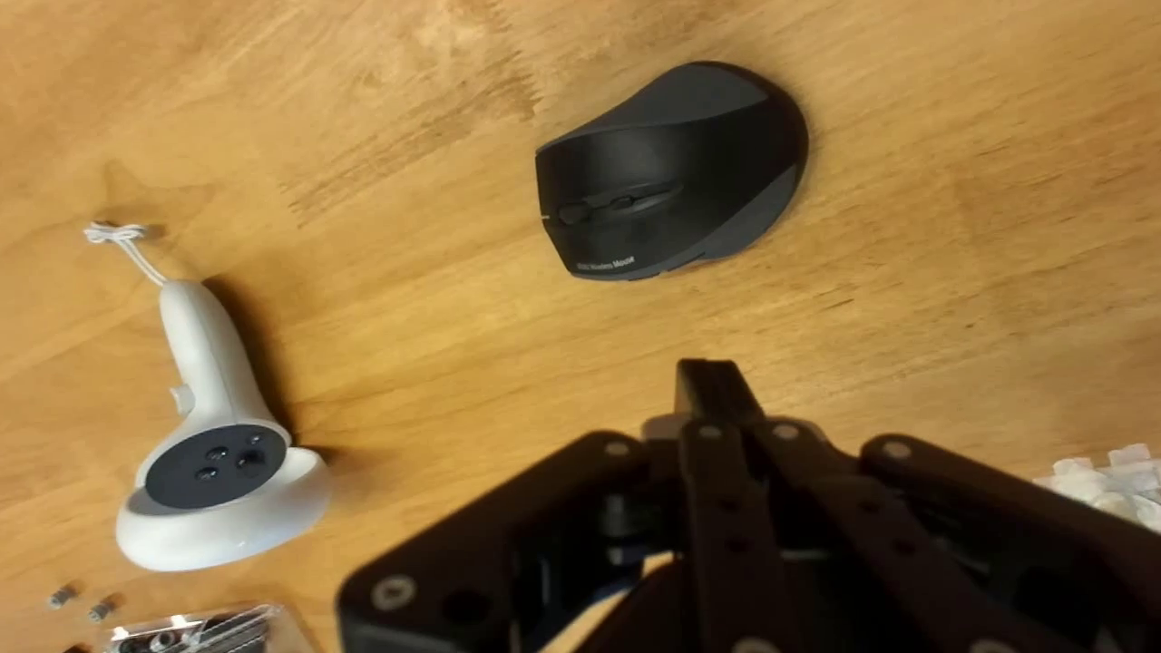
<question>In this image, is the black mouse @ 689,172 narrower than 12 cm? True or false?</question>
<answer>True.</answer>
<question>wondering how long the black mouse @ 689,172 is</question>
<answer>Roughly 10.3 cm.</answer>
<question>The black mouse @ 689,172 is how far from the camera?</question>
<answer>Roughly 23.0 cm.</answer>
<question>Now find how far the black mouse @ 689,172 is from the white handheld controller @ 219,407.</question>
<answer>Roughly 25.3 cm.</answer>
